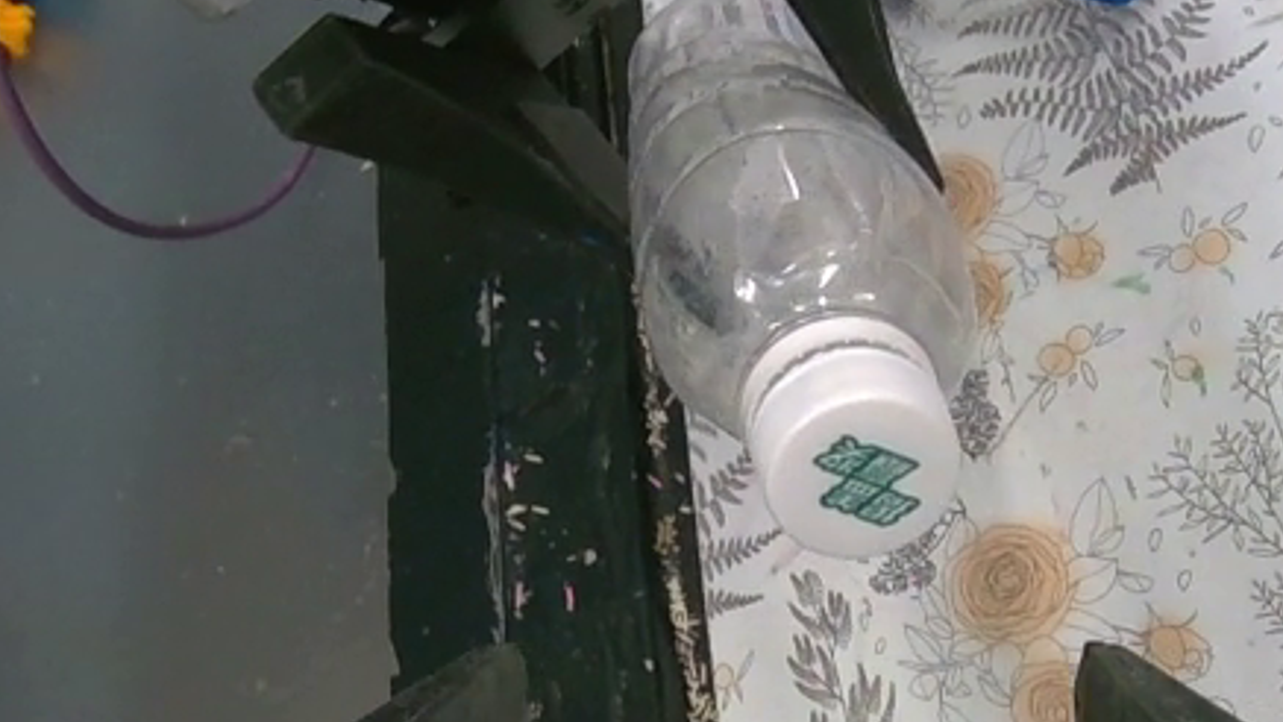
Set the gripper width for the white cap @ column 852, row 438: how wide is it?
2.8 centimetres.

